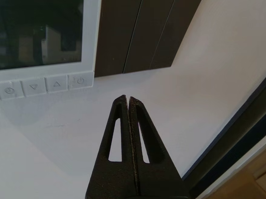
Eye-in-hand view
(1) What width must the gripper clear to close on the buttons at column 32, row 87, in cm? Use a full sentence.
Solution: The real width of the buttons at column 32, row 87 is roughly 1.5 cm.
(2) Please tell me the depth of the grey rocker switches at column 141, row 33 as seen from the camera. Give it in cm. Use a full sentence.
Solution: The range from the camera to the grey rocker switches at column 141, row 33 is 15.0 cm.
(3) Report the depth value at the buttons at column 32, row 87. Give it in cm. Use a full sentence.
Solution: Seen from the camera, the buttons at column 32, row 87 lie at a depth of 13.9 cm.
